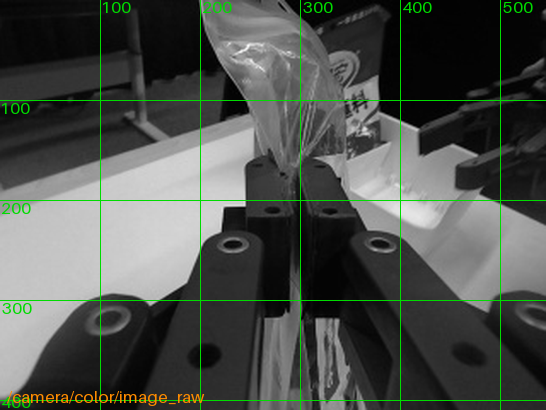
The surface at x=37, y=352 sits 28.6 centimeters from the camera.
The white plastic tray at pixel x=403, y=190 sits 54.1 centimeters from the camera.
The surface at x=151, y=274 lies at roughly 36.7 centimeters from the camera.
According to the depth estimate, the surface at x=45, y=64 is 155.5 centimeters from the camera.
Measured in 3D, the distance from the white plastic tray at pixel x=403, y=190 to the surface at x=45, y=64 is 165.4 centimeters.
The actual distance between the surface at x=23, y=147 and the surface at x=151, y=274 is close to 172.9 centimeters.
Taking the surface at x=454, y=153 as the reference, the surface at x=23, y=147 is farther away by 121.7 centimeters.
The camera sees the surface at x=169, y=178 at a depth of 50.5 centimeters.
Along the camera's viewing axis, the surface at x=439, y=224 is 39.3 centimeters out.
